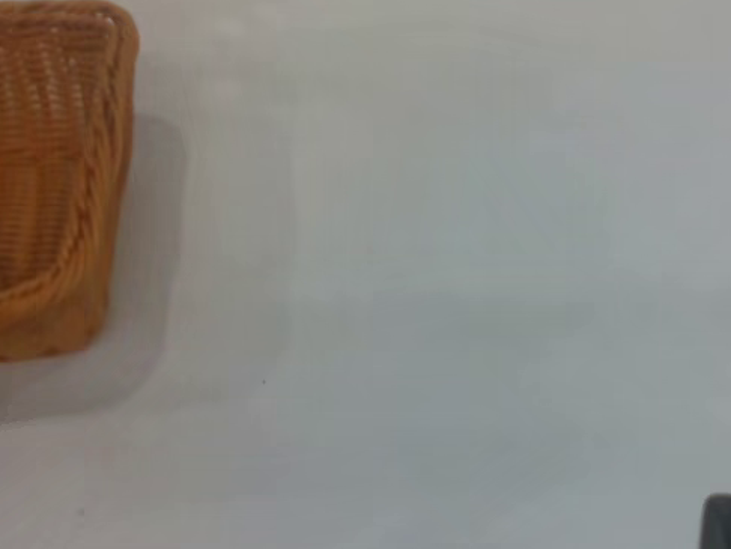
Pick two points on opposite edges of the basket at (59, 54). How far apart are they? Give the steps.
Physical size ≈ 18.9 cm
Edges: (63, 2), (63, 352)
Size in pixels = 352 − 2 = 350 px
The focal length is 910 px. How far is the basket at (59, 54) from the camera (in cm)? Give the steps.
Depth = focal length × physical size / size in pixels = 910 × 18.9 / 350 = 49.1 cm
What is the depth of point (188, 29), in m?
0.609
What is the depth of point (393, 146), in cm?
56.2
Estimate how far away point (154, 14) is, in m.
0.614
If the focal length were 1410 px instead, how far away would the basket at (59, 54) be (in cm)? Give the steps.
Depth = focal length × physical size / size in pixels = 1410 × 18.9 / 350 = 76.1 cm
